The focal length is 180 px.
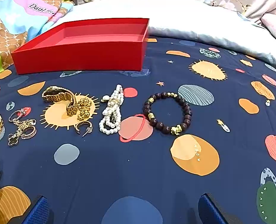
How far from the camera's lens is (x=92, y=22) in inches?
18.01

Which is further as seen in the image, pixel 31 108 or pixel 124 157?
pixel 31 108

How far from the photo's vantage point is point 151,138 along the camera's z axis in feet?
0.575

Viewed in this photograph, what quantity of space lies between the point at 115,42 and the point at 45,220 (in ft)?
0.787

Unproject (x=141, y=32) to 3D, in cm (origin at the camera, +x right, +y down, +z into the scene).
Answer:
(1.3, -21.5, 46.6)

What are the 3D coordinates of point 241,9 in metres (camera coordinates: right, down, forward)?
(0.703, -0.737, 0.974)

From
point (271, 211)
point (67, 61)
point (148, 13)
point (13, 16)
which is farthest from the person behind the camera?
point (148, 13)

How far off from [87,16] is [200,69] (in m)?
0.471

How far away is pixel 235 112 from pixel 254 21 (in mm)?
1184

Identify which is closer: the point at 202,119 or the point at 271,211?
the point at 271,211

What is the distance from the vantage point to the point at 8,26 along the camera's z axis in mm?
422

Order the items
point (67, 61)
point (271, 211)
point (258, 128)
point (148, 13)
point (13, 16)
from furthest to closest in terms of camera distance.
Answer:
point (148, 13), point (13, 16), point (67, 61), point (258, 128), point (271, 211)

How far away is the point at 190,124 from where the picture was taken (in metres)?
0.194

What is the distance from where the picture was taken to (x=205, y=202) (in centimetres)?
9.8

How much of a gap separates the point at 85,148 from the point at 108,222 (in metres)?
0.073

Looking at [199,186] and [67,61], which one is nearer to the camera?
[199,186]

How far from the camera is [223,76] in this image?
29.9cm

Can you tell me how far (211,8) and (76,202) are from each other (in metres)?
1.258

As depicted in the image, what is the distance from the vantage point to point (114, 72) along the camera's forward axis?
0.280 meters

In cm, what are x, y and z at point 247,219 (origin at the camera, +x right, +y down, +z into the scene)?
(9.0, 7.9, 10.8)

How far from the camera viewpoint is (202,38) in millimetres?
455

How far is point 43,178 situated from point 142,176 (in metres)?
0.084

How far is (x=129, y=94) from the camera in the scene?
23.5 centimetres
